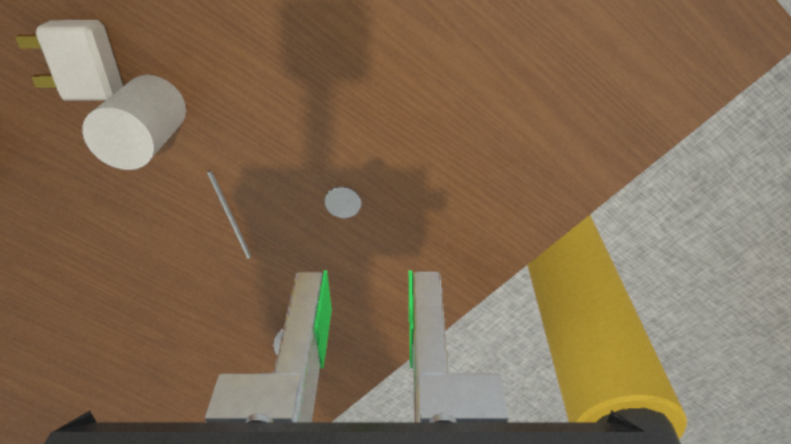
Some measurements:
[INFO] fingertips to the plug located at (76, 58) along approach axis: 16 cm
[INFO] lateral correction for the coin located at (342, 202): left by 3 cm
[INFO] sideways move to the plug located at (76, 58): left by 16 cm
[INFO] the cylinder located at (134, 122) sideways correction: left by 12 cm
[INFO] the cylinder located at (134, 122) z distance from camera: 26 cm
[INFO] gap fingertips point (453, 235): 20 cm
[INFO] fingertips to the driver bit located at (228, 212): 22 cm
